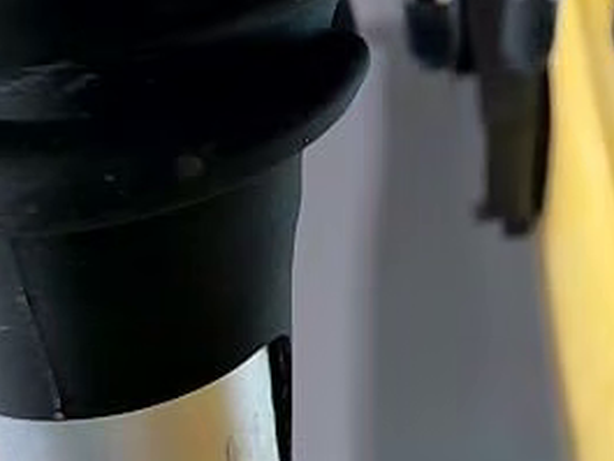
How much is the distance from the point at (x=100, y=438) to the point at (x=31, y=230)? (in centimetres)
About 3.3 centimeters
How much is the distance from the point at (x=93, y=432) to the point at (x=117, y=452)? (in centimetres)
About 0.4 centimeters
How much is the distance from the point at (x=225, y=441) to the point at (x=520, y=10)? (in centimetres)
About 12.7 centimeters
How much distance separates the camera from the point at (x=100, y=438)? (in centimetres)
About 9.5 centimeters
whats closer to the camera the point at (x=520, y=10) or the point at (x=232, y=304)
The point at (x=232, y=304)
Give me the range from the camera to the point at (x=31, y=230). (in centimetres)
About 7.3 centimeters
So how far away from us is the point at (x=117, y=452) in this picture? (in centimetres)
About 9.6 centimeters
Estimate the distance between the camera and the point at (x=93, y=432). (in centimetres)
About 9.4 centimeters
